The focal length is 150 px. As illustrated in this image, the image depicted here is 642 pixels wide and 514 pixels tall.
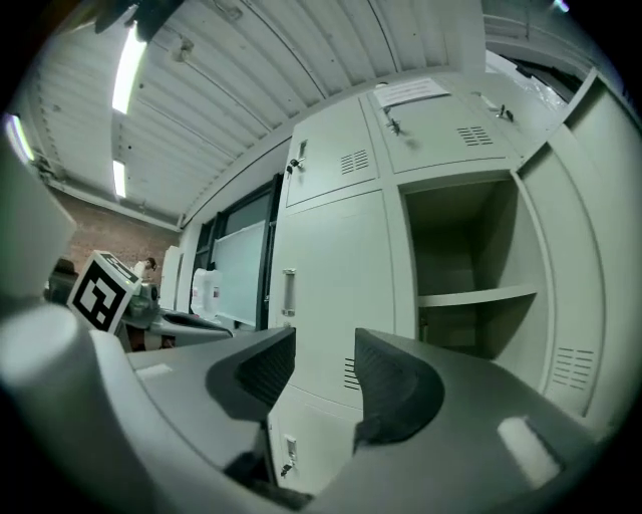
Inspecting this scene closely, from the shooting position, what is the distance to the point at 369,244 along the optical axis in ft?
0.875

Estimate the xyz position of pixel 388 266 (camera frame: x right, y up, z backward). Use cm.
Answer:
(10.8, -1.9, -24.1)

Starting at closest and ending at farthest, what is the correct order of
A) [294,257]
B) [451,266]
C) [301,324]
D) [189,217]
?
1. [301,324]
2. [294,257]
3. [451,266]
4. [189,217]

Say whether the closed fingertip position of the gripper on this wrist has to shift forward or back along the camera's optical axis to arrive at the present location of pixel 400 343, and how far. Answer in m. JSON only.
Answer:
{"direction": "back", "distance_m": 0.030}

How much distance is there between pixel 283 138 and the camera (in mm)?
1347

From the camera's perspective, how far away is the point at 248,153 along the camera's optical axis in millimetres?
1661

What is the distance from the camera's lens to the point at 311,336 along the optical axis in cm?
28.2

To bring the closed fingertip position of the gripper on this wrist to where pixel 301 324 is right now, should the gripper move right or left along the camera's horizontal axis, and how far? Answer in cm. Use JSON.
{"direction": "left", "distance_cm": 3.9}

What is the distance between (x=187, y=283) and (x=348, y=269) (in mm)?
3838

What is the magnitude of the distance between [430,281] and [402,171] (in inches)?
18.04

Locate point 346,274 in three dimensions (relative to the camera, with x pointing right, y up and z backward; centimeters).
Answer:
(4.2, -3.5, -27.7)

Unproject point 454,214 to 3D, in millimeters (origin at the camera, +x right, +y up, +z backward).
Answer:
(404, 126, -374)

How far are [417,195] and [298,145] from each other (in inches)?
16.94

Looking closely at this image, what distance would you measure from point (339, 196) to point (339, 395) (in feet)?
1.330

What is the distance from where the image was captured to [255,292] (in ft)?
5.134

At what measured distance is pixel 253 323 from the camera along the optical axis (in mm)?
1483

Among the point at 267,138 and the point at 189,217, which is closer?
the point at 267,138

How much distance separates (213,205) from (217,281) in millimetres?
2000

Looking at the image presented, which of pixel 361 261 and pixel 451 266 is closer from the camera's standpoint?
pixel 361 261

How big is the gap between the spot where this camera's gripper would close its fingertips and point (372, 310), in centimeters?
16.3

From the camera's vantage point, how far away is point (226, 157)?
170.1cm

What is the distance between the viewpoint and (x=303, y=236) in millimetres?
352

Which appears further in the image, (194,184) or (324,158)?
(194,184)

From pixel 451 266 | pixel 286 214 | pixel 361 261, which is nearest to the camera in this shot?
pixel 361 261

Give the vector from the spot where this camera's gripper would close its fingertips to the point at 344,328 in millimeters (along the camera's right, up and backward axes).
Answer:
(44, -78, -147)

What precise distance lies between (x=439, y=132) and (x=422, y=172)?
133 millimetres

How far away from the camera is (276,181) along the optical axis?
171.2 centimetres
